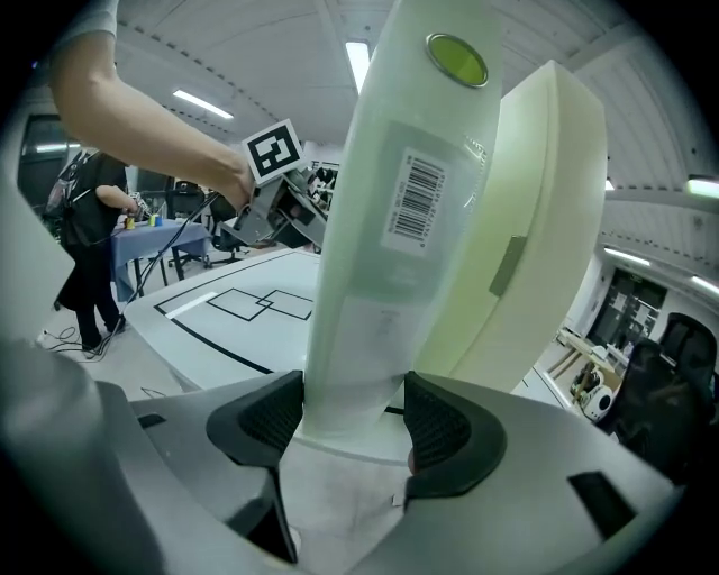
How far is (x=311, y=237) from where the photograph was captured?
0.21 m

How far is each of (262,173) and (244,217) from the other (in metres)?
0.07

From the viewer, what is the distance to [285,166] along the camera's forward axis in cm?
16.3

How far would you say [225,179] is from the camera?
0.579 ft

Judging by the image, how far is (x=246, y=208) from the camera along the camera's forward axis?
0.644ft

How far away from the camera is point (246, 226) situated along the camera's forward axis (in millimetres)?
203

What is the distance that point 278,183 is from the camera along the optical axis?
0.17m

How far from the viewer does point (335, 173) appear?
2.78m

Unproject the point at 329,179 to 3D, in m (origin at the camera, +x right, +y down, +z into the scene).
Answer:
(-0.493, -2.015, 2.822)

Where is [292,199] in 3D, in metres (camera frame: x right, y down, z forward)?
(-0.080, -0.111, 0.193)

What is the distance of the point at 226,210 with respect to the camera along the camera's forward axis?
158.5 cm

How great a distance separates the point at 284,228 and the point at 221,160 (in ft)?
0.47

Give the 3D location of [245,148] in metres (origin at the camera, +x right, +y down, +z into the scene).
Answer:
(-0.135, -0.169, 0.150)

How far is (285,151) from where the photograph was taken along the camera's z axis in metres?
0.16
